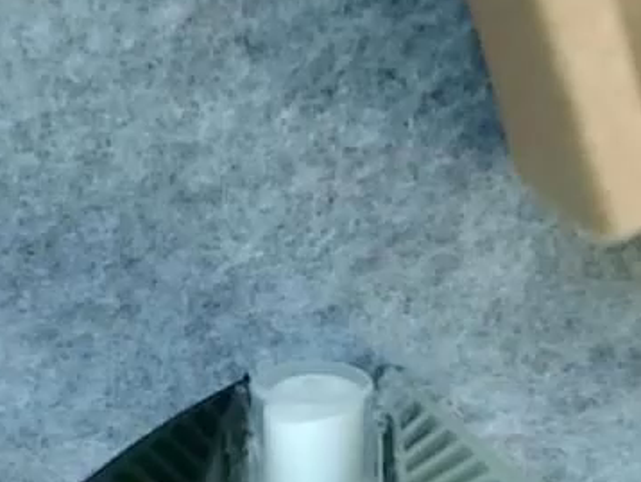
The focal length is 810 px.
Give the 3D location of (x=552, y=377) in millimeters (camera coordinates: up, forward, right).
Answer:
(-20, 117, 33)

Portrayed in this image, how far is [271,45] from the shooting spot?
10.6 cm

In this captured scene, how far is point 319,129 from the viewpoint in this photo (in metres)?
0.108

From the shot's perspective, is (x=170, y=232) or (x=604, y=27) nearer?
(x=604, y=27)

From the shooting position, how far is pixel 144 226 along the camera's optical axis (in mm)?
112

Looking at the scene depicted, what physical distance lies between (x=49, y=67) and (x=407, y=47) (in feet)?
0.154

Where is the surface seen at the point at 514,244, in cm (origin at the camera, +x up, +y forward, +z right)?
(-0.1, 11.2, 2.6)

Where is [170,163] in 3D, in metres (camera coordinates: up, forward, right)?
(0.010, 0.110, -0.020)

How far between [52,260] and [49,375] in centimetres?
1.8

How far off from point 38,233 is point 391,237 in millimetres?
50

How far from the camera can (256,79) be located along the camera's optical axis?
0.107 m

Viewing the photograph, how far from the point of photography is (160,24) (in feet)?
0.345

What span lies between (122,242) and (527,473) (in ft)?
0.227

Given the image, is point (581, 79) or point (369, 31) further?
point (369, 31)

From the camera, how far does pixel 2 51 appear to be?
0.349 feet

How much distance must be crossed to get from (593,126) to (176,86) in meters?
0.058

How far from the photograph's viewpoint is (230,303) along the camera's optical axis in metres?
0.115

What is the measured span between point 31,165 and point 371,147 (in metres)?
0.047

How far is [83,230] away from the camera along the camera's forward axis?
11.2 centimetres

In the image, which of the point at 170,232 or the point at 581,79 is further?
the point at 170,232

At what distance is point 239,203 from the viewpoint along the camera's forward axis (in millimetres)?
111
